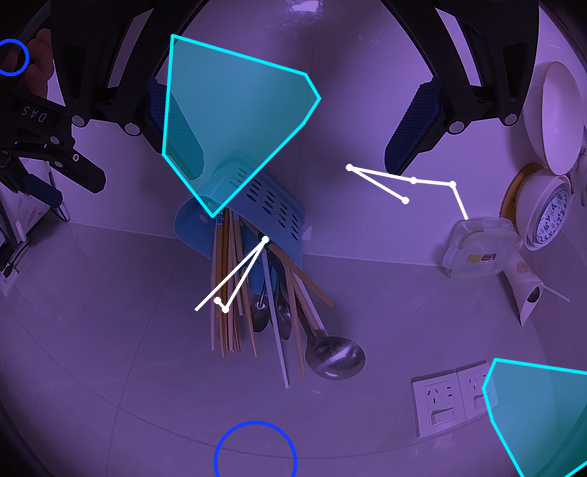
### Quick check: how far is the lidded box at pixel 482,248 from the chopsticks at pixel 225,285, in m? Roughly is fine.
It's about 0.44 m.

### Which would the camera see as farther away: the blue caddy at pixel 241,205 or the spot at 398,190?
The spot at 398,190 is further away.

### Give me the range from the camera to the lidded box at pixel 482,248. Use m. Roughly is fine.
It's 0.32 m away.

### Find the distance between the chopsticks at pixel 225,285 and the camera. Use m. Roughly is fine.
0.26 m or so.

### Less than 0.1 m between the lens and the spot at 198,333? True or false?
False

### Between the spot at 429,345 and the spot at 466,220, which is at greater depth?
The spot at 466,220 is the farther one.

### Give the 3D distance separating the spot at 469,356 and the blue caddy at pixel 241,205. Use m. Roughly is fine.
0.42 m

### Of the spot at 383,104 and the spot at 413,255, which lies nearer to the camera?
The spot at 383,104 is nearer the lens.

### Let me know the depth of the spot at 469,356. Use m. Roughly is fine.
The camera is 0.26 m from the spot at 469,356.

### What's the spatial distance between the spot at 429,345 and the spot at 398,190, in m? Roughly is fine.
I'd say 0.25 m.

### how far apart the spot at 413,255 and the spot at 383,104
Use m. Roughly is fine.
0.30 m

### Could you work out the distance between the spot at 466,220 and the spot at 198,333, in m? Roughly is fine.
I get 0.50 m.

